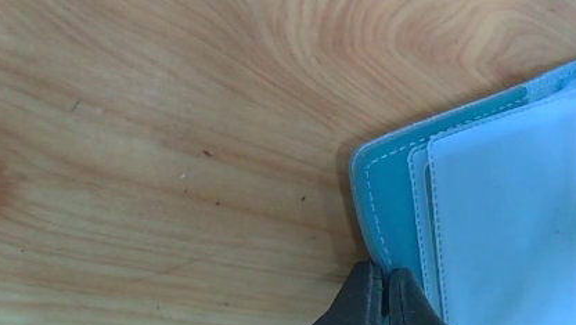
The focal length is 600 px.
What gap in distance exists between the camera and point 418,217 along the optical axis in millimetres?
146

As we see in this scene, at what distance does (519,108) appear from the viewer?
154 millimetres

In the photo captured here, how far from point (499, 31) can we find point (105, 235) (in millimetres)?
109

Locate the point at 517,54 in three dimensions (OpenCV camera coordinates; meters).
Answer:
(0.063, -0.030, 0.160)

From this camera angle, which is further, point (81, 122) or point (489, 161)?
point (489, 161)

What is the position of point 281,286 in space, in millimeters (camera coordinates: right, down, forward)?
(-1, 29, 140)

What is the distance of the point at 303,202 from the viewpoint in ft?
0.46

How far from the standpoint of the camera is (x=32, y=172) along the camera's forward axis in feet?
0.37

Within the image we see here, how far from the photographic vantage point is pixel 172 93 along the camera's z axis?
0.400ft

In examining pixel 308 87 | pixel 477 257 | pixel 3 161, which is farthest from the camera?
pixel 477 257

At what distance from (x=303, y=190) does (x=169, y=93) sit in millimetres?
36

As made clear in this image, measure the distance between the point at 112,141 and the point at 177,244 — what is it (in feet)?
0.08

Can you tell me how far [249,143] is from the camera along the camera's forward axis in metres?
0.13

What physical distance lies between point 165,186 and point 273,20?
1.59 inches

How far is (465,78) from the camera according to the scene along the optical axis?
153 millimetres

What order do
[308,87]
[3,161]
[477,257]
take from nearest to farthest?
[3,161] < [308,87] < [477,257]

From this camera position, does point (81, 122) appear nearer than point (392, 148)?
Yes

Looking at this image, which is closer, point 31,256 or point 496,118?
point 31,256

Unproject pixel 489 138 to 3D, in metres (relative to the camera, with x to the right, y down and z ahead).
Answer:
(0.052, -0.006, 0.151)

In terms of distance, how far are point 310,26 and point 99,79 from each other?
1.74 inches

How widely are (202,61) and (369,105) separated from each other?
41mm

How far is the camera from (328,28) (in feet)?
0.44

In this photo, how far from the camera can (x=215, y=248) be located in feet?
0.43
